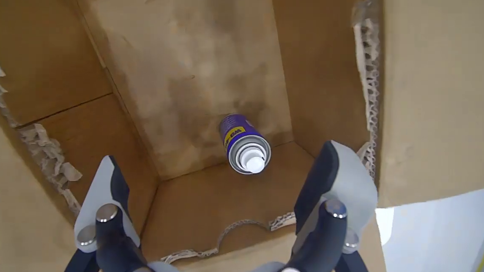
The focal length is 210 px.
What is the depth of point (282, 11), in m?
0.223
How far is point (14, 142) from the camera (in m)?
0.122
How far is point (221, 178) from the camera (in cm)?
26.8
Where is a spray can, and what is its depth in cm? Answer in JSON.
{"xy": [247, 149], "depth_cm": 19.1}
